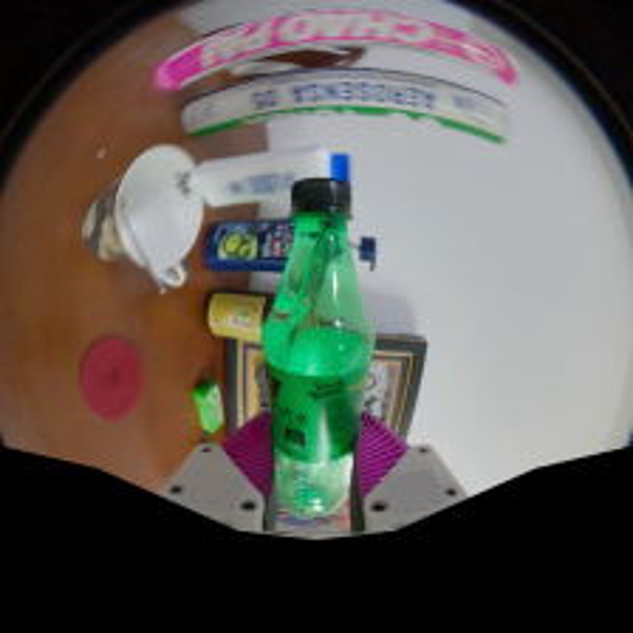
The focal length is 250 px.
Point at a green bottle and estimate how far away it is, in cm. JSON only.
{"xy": [317, 337], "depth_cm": 9.8}
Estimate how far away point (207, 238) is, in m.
0.322
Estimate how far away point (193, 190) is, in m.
0.173
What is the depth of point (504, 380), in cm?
43.0
